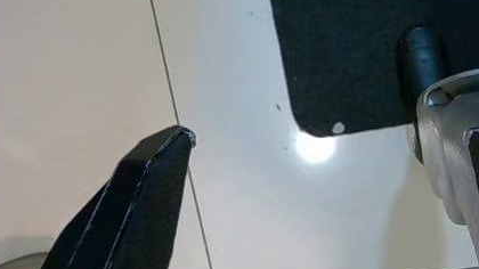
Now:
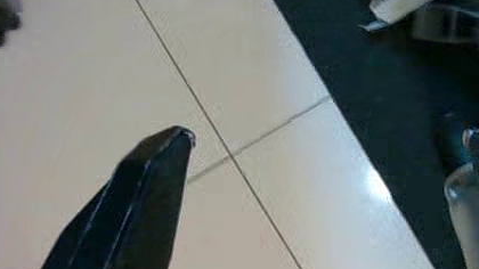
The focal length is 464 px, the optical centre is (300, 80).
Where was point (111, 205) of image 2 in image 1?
on the gripper
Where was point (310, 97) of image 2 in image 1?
out of view
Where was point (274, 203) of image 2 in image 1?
out of view
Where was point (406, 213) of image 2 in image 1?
[284, 36]
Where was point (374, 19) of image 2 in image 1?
out of view
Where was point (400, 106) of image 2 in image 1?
out of view
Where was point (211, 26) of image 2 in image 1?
out of view
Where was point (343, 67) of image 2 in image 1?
out of view
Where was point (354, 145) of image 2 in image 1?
out of view
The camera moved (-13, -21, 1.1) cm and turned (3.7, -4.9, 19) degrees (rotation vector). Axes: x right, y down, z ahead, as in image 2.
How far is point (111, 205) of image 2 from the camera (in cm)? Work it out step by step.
Same point in image 1: it moves with the camera, so can't triangulate
Estimated depth ≈ 7.5 cm
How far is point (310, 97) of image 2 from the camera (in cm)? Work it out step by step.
Same point in image 1: out of view, so can't triangulate
Estimated depth ≈ 67.2 cm
